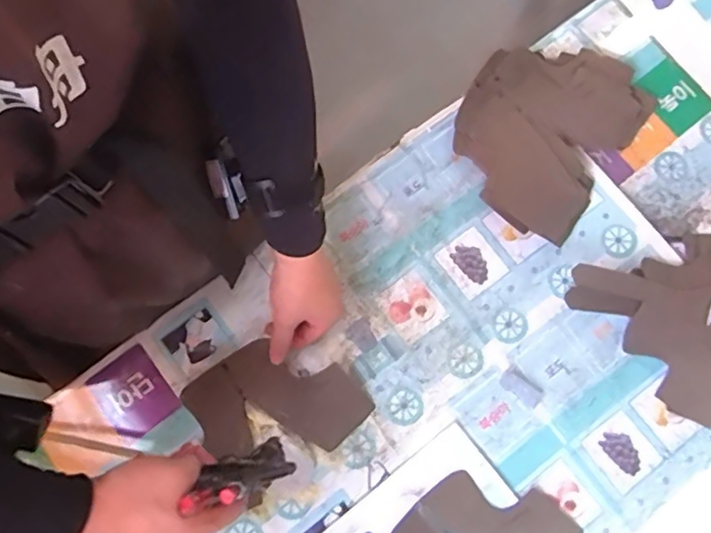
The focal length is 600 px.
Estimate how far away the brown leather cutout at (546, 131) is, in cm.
69.0
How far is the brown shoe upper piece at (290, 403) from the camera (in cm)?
63.7
